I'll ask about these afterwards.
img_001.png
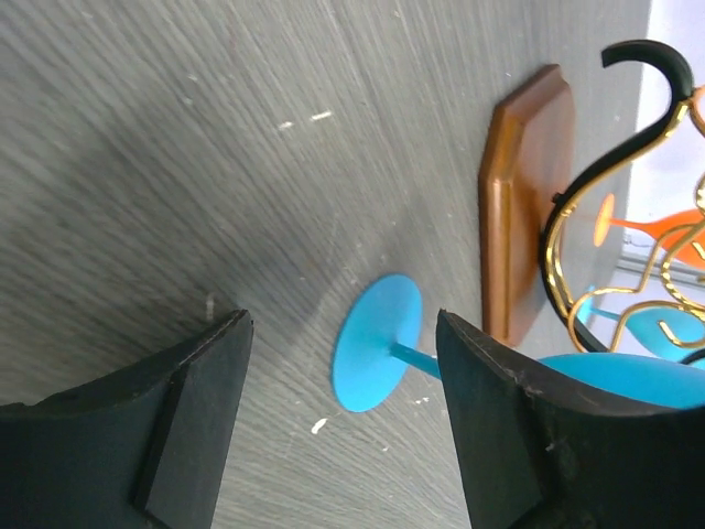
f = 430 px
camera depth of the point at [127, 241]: 11.6 centimetres
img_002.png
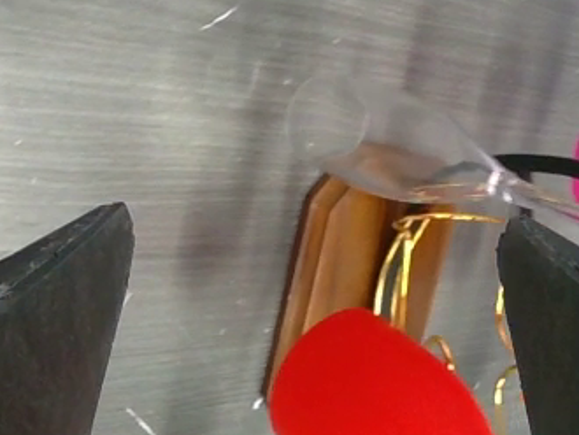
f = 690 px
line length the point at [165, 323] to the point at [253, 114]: 14.1 centimetres
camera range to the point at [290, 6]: 40.6 centimetres
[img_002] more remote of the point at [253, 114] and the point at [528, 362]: the point at [253, 114]
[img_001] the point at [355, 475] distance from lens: 24.6 centimetres
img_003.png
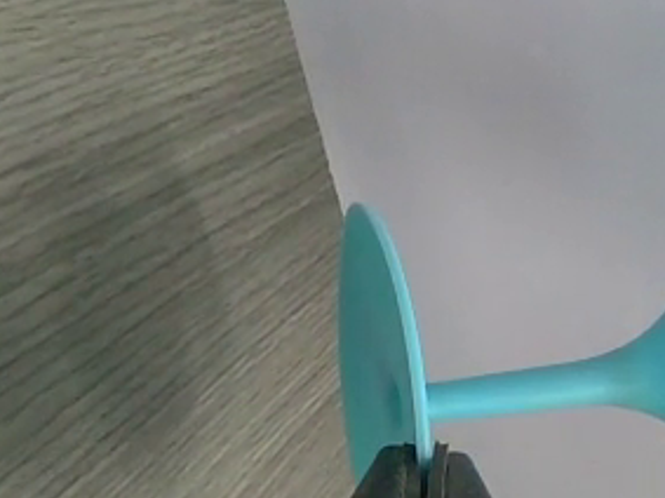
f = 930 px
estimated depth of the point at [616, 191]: 28.8 centimetres
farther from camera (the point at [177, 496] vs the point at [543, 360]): the point at [543, 360]
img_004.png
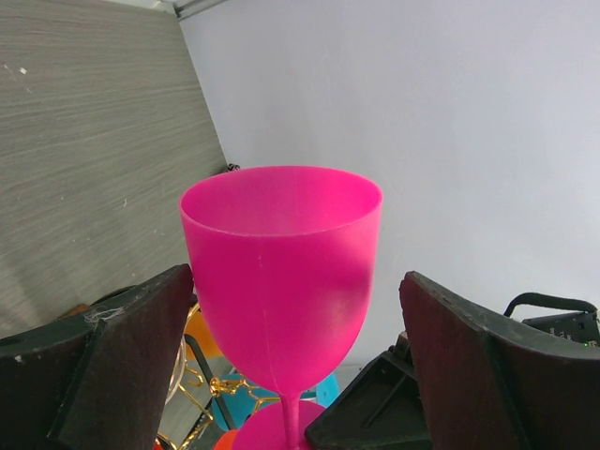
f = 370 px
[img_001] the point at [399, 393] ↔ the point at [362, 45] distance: 19.0 centimetres
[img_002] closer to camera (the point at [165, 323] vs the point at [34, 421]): the point at [34, 421]
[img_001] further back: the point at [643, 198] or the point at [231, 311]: the point at [643, 198]
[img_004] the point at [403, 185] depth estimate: 82.0 centimetres
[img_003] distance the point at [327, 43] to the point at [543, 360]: 13.2 centimetres
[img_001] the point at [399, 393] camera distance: 26.1 centimetres
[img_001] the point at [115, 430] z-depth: 6.6 centimetres
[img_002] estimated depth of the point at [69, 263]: 11.5 centimetres
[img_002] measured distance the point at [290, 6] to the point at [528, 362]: 32.1 centimetres
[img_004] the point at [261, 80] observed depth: 81.9 centimetres
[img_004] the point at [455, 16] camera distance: 67.1 centimetres
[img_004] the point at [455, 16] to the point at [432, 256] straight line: 50.1 centimetres
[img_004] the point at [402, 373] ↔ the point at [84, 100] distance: 55.5 centimetres
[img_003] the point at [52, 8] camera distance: 19.2 centimetres
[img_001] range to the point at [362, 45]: 16.3 centimetres
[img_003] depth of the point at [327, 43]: 31.7 centimetres
